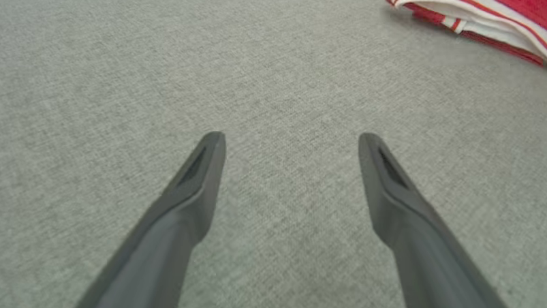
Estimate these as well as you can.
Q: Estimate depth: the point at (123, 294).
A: 6.1 centimetres.
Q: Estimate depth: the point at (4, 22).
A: 18.0 centimetres.
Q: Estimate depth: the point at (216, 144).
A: 9.5 centimetres.
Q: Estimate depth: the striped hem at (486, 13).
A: 22.7 centimetres.
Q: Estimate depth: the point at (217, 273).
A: 10.7 centimetres.
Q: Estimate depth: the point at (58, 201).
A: 11.3 centimetres.
